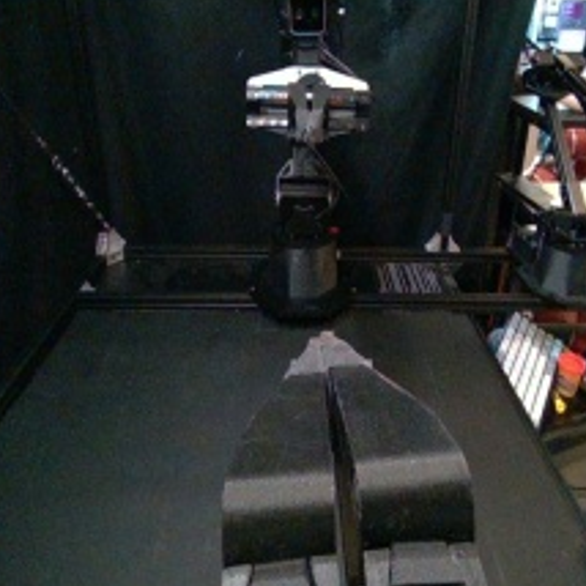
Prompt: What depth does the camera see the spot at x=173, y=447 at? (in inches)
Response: 21.6 inches

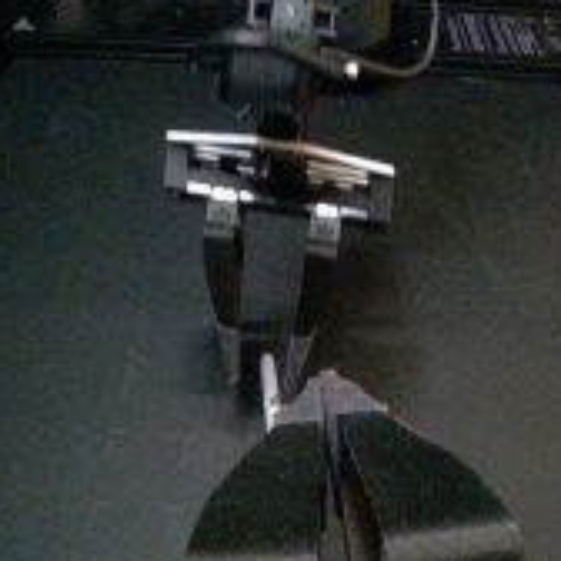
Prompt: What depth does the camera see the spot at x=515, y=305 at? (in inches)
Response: 16.5 inches

